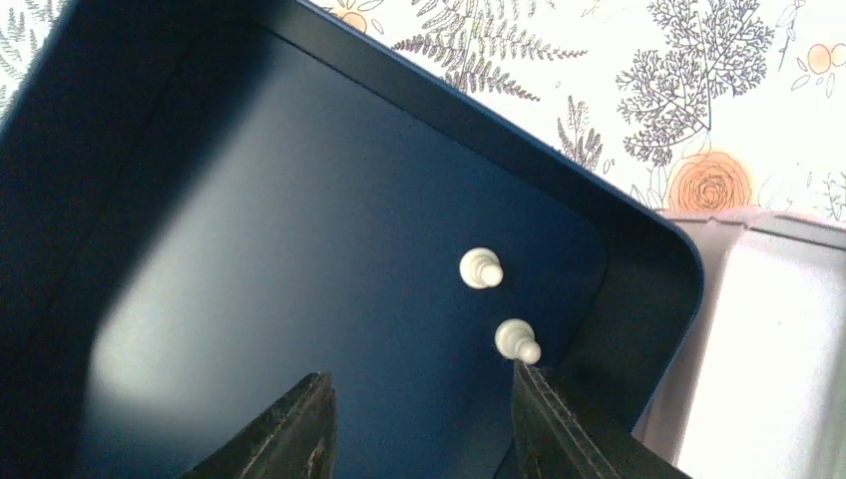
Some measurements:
Operator: what's the side-to-side gap from the fingers to the dark blue tray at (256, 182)
I need it in centimetres. Digits only. Count right as positive.
Robot: -7
Operator: how much further forward from fingertips to the dark blue tray
I need it in centimetres. Digits only.
Robot: 8
Operator: In the tool frame, where vertically is the dark blue tray compared with the gripper's line of pointing, in centimetres? Digits only. Use signs: + is up.
Robot: 2
